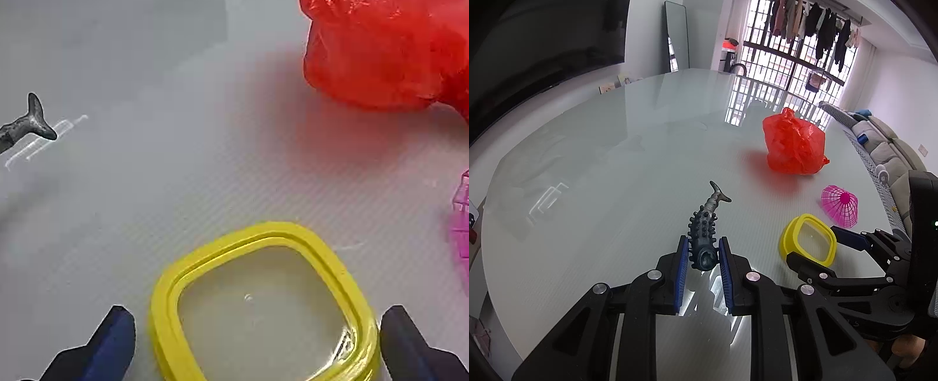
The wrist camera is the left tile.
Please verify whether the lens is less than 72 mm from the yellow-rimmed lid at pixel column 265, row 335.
No.
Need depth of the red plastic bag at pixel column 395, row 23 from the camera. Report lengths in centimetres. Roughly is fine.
About 11 cm.
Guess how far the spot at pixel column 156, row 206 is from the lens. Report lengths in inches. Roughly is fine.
About 6 in.
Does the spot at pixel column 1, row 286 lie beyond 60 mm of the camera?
Yes.
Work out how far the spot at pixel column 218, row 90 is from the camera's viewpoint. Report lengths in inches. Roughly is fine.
About 8 in.
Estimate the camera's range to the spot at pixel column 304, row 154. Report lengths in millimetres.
About 172 mm.
